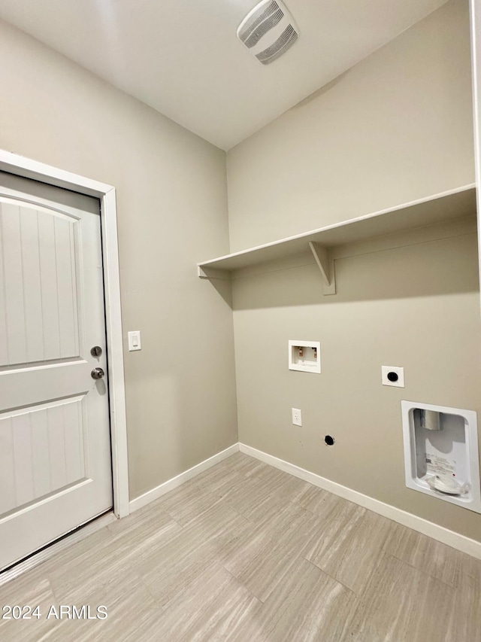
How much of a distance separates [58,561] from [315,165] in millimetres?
2698

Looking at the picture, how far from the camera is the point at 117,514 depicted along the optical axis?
1595mm

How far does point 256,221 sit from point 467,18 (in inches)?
56.1

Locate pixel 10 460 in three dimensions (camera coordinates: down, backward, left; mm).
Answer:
(689, -1295, 1136)

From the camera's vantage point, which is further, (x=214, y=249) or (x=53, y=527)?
(x=214, y=249)

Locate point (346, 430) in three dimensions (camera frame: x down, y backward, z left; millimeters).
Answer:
(701, -1678, -679)

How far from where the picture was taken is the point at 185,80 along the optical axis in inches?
64.6

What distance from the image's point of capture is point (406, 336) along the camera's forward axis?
4.70ft

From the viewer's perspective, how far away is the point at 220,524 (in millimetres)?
1509

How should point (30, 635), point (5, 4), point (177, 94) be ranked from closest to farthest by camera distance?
1. point (30, 635)
2. point (5, 4)
3. point (177, 94)

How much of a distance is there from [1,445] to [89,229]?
1217 millimetres

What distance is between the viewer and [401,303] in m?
1.44

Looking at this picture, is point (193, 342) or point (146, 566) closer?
point (146, 566)

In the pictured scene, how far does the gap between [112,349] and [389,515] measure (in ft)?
6.15

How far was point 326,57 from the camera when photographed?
153 cm

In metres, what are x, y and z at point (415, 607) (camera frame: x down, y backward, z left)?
(1.14, -1.05, -0.70)

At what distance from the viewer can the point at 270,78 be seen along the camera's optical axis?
165cm

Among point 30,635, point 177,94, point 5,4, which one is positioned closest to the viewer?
point 30,635

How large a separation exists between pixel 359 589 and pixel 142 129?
2786 mm

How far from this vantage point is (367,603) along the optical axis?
1.07 m

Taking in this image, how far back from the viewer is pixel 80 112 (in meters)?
1.50

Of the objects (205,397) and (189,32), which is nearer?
(189,32)

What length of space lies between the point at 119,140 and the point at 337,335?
186cm
